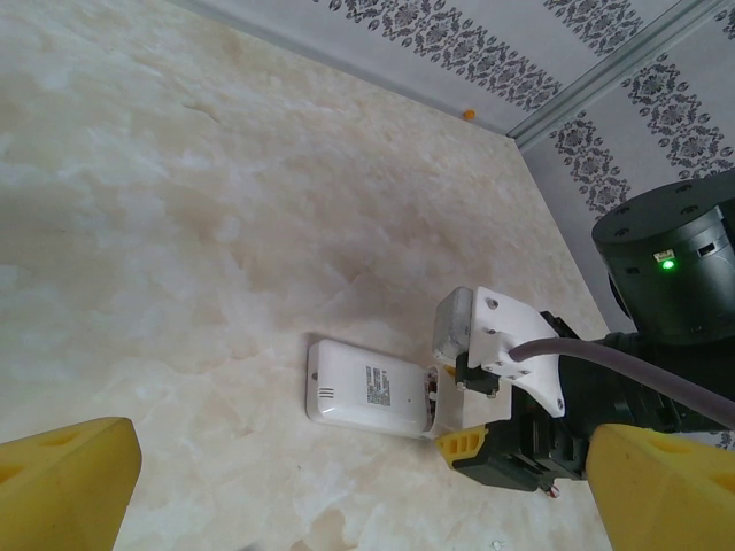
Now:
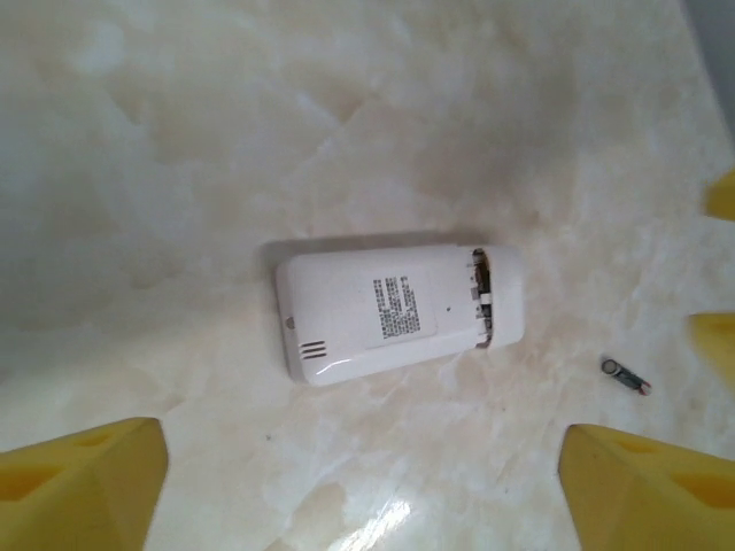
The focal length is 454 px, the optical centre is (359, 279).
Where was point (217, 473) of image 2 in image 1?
[268, 483]
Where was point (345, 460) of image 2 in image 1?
[344, 495]
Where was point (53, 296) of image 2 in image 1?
[192, 355]
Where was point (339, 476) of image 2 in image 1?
[340, 506]
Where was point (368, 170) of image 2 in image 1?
[363, 312]
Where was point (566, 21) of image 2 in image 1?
[484, 237]
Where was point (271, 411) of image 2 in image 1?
[301, 450]
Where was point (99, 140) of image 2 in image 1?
[223, 275]
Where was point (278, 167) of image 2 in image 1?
[313, 302]
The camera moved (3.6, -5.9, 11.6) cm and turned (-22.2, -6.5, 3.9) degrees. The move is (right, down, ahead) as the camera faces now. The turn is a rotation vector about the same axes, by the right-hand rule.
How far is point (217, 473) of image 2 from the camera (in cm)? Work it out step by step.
Match in image 1: (268, 483)
Lens distortion: small
Without the rotation = (268, 483) rotated by (22.2, 6.5, -3.9) degrees = (334, 297)
Parallax in y = 297 - 473 = -176 px
Pixels from centre = 297 - 279 = 18 px
Depth = (focal length × move down - pixels from centre × move ahead) / parallax = (454 × (-5.9) - 18 × 11.6) / (-176) = (-2678.6 - 208.8) / (-176) = -2887.4 / (-176) = 16.4 cm
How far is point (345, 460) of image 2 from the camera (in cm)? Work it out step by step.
Match in image 1: (344, 495)
Lens distortion: small
Without the rotation = (344, 495) rotated by (22.2, 6.5, -3.9) degrees = (403, 304)
Parallax in y = 304 - 460 = -156 px
Pixels from centre = 304 - 279 = 25 px
Depth = (focal length × move down - pixels from centre × move ahead) / parallax = (454 × (-5.9) - 25 × 11.6) / (-156) = (-2678.6 - 290) / (-156) = -2968.6 / (-156) = 19.0 cm
